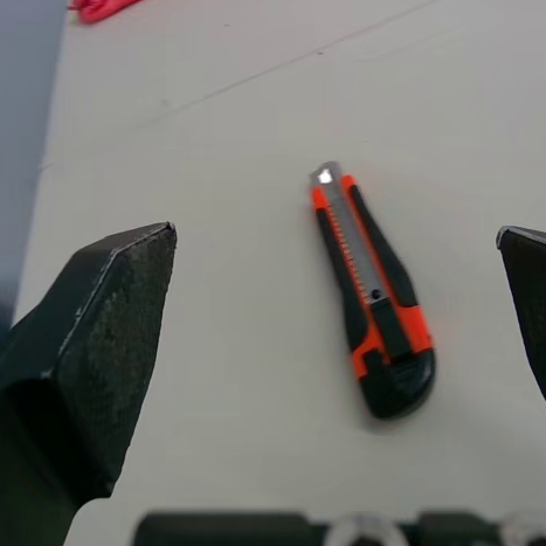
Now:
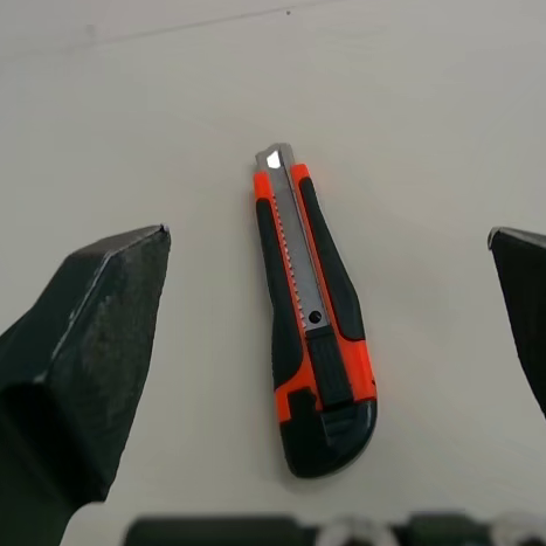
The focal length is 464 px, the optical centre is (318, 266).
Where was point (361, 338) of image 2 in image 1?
[415, 304]
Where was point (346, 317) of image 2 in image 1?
[400, 290]
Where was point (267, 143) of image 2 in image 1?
[318, 164]
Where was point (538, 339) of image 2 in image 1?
on the gripper
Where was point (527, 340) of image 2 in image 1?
on the gripper
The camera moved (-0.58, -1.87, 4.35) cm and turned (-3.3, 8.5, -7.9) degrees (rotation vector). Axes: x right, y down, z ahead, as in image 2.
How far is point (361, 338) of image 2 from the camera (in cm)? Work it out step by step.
Match in image 1: (415, 304)
Lens distortion: small
With the camera's turn undone = (415, 304) rotated by (3.3, -8.5, 7.9) degrees = (341, 285)
Disparity in y = 285 − 338 = -53 px
Pixels from centre = 285 − 266 = 19 px
Depth = (focal length × move down − pixels from centre × move ahead) / disparity = (464 × (-1.87) − 19 × 4.35) / (-53) = (-867.68 − 82.65) / (-53) = -950.33 / (-53) = 17.9 cm
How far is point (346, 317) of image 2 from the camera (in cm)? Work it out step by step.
Match in image 1: (400, 290)
Lens distortion: small
With the camera's turn undone = (400, 290) rotated by (3.3, -8.5, 7.9) degrees = (328, 269)
Disparity in y = 269 − 317 = -48 px
Pixels from centre = 269 − 266 = 3 px
Depth = (focal length × move down − pixels from centre × move ahead) / disparity = (464 × (-1.87) − 3 × 4.35) / (-48) = (-867.68 − 13.05) / (-48) = -880.73 / (-48) = 18.3 cm
